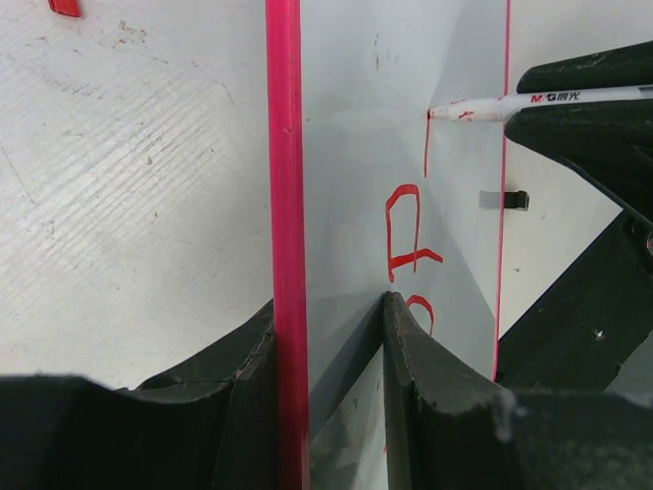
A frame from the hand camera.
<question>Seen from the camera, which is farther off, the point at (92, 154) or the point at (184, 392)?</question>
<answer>the point at (92, 154)</answer>
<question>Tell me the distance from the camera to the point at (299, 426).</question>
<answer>10.6 cm</answer>
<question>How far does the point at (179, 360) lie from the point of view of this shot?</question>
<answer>30.4 cm</answer>
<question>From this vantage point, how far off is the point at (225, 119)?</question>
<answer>28.8 cm</answer>
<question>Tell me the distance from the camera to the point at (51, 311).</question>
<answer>27.9 cm</answer>
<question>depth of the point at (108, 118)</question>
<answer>27.1 cm</answer>
